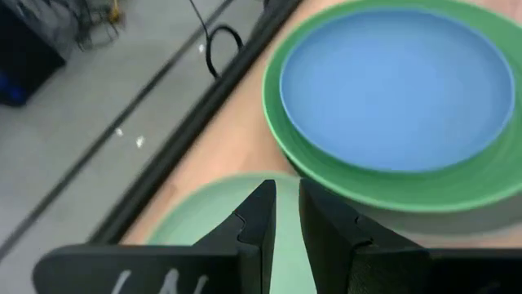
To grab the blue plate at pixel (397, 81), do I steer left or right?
Right.
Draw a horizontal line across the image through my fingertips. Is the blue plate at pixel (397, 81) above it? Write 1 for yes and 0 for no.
1.
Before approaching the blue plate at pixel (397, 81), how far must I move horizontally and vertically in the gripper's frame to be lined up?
Go 12.4 centimetres right and 3.0 centimetres up.
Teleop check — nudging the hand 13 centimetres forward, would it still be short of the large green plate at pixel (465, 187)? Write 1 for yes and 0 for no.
0
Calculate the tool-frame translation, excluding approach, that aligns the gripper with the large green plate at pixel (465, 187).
Shift 13.5 centimetres right and 3.4 centimetres down.
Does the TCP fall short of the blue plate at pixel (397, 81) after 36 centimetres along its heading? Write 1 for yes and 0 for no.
0
